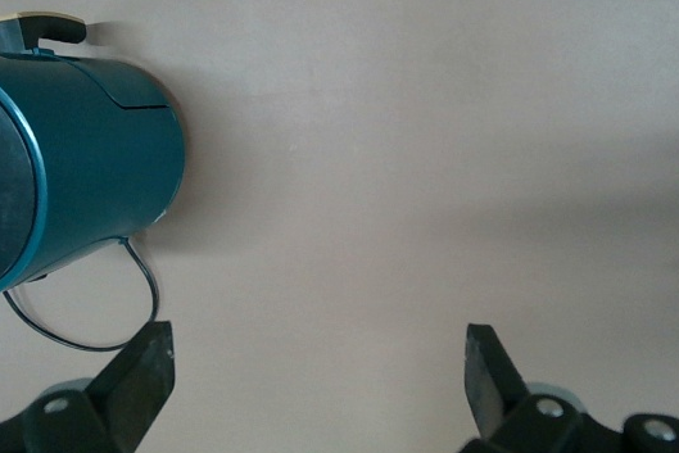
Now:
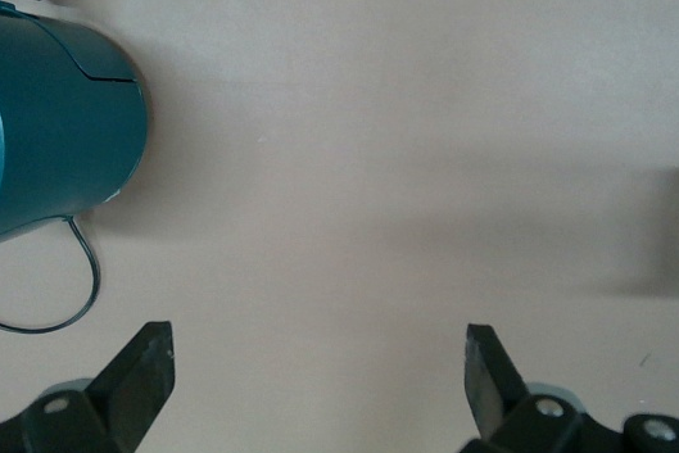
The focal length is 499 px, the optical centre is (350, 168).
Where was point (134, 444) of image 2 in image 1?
on the gripper
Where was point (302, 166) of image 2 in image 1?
[334, 169]
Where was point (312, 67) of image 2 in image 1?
[333, 71]
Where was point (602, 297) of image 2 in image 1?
[664, 274]
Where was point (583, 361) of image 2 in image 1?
[650, 343]
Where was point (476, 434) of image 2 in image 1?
on the gripper
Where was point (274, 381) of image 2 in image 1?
[330, 384]
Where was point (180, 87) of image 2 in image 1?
[211, 107]
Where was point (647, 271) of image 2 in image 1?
out of view
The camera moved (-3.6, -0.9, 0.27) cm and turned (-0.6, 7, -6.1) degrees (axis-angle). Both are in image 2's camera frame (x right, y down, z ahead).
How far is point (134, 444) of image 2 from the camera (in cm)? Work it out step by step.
Match in image 1: it moves with the camera, so can't triangulate
Depth ≈ 13.4 cm
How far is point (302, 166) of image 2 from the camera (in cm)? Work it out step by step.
Match in image 1: (334, 169)
Lens distortion: small
With the camera's turn undone = (334, 169) rotated by (0.6, -7, 6.1) degrees = (273, 159)
Parallax in x = 273 - 302 = -29 px
Pixels from centre = 273 - 350 = -77 px
Depth = (focal length · move right - pixels from centre · move ahead) / parallax = (499 · (-3.6) - (-77) · 0.27) / (-29) = (-1796.4 - (-20.79)) / (-29) = -1775.61 / (-29) = 61.2 cm
